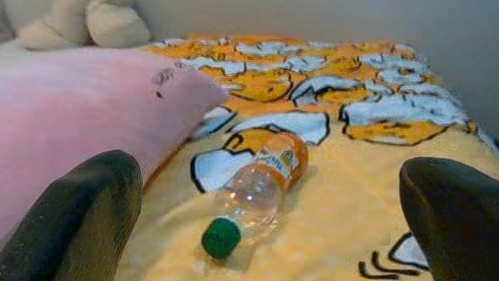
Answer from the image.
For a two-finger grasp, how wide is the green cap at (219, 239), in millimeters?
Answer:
28 millimetres
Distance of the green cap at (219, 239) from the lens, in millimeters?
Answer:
337 millimetres
